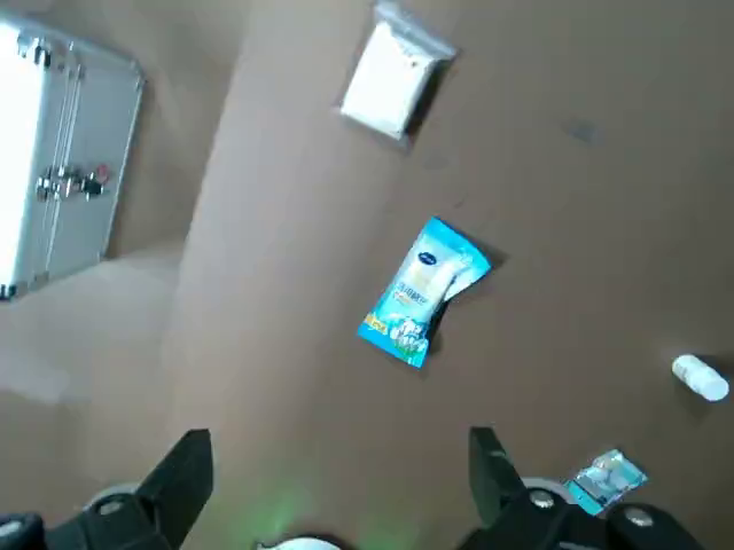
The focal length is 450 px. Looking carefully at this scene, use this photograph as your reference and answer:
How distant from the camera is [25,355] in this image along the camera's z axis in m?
0.63

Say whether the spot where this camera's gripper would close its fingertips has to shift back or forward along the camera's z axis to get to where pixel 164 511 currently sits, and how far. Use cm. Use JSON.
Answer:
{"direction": "back", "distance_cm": 5.0}

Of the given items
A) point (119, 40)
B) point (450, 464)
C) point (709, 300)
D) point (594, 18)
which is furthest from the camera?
point (450, 464)

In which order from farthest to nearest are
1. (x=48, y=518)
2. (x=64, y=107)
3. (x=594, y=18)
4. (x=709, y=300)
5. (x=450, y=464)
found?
(x=48, y=518) → (x=450, y=464) → (x=709, y=300) → (x=594, y=18) → (x=64, y=107)

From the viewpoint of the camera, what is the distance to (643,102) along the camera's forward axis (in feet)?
1.57

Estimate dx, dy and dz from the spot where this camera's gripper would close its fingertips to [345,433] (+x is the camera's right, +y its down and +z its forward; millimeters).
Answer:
(-24, 169, 476)

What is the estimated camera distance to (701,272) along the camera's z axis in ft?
1.74

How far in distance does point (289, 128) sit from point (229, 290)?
0.718ft

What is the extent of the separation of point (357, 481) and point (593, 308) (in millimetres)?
411

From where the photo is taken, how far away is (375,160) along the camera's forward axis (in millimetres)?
517

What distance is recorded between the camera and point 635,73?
1.547ft

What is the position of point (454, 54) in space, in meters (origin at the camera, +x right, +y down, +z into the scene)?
(0.093, -0.241, 0.478)

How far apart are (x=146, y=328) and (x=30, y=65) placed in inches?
13.47

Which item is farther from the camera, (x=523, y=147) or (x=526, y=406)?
(x=526, y=406)

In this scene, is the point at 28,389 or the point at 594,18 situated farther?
the point at 28,389

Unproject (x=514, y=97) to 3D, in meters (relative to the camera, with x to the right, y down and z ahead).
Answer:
(0.161, -0.197, 0.487)

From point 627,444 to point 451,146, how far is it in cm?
47.3

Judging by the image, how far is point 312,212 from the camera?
0.54 metres

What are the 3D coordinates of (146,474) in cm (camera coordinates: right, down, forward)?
(-34.2, 30.5, 67.8)

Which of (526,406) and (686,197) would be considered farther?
(526,406)

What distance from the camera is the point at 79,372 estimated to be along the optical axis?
63.0 cm

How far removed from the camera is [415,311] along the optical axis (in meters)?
0.55

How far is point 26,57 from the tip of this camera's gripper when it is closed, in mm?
413

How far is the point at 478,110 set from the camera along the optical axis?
0.49 meters

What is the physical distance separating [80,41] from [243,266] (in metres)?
0.31

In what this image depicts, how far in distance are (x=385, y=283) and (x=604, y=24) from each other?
367 mm

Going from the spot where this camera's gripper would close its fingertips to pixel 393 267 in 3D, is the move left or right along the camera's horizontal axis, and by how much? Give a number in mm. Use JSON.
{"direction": "right", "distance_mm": 40}
